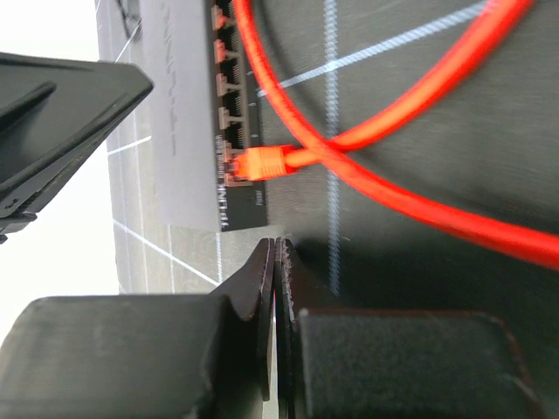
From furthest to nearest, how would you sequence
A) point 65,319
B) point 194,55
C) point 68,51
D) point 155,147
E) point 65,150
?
point 68,51 > point 155,147 > point 194,55 > point 65,150 > point 65,319

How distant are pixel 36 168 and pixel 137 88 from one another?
5.1 centimetres

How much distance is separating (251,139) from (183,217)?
0.197 ft

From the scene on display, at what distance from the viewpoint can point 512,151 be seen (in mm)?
75

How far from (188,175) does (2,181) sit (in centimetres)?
7.5

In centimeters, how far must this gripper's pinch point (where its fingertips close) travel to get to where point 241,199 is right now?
2.7

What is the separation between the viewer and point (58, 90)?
13.2 cm

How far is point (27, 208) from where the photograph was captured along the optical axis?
139 millimetres

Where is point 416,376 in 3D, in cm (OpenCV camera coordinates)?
(1.2, 1.5, 3.0)

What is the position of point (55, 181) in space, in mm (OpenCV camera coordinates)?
(-94, -12, 141)

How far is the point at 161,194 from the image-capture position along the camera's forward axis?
214mm

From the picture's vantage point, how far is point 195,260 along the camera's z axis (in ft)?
0.822

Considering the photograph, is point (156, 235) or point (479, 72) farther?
point (156, 235)

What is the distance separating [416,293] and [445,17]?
0.074m

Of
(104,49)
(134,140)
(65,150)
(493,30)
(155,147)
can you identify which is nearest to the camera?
(493,30)

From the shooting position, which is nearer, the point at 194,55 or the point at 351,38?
the point at 351,38

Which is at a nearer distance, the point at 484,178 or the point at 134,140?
the point at 484,178

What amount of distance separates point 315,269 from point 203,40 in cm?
10.7

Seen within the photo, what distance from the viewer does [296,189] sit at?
14.1cm

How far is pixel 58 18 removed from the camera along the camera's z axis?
0.544 m

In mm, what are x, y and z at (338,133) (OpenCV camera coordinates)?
(20, -26, 119)

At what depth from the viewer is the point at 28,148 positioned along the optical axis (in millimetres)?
127

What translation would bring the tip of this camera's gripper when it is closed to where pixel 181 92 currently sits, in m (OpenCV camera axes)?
(-0.047, -0.076, 0.022)

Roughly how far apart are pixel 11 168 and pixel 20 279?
1.763 ft

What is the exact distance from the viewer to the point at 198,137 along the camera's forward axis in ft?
0.520

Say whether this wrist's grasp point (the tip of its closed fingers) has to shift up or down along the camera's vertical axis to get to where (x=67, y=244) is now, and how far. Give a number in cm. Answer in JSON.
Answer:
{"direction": "down", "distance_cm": 4.2}

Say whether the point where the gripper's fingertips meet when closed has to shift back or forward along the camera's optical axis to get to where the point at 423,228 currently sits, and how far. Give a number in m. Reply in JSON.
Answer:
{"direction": "back", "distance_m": 0.054}
